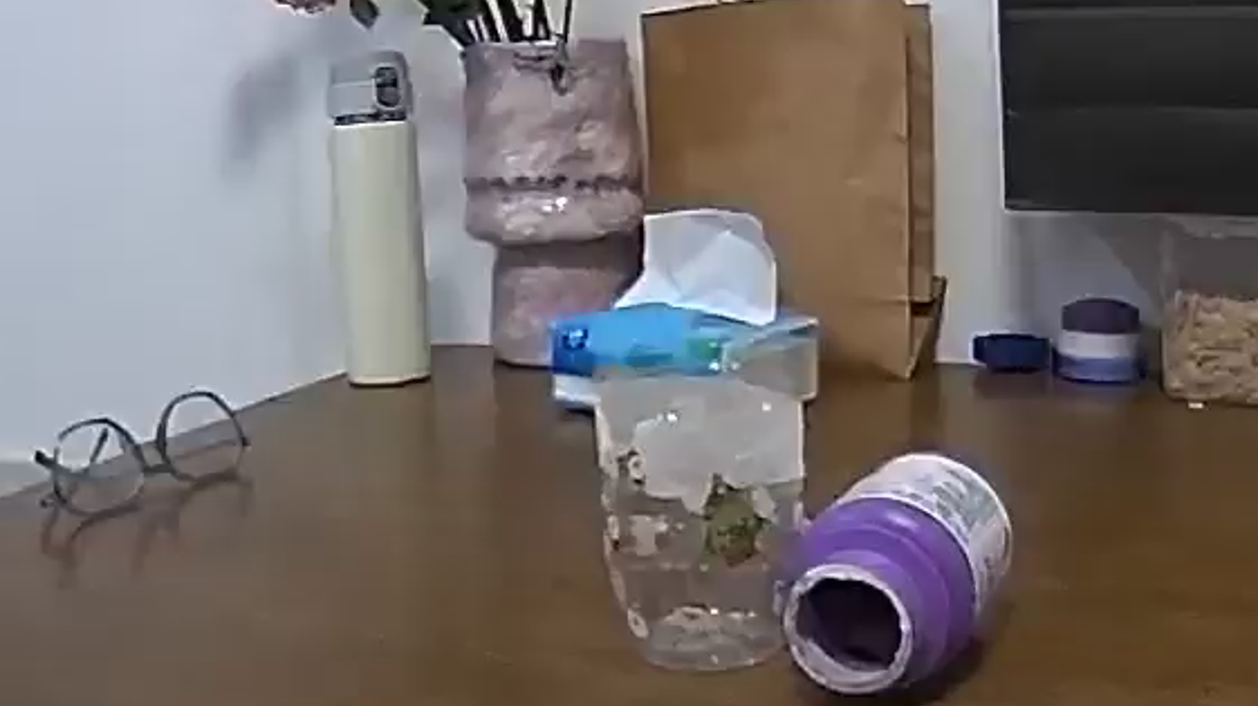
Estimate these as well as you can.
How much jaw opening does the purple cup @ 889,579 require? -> 2.8 inches.
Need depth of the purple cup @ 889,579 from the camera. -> 16.3 inches.
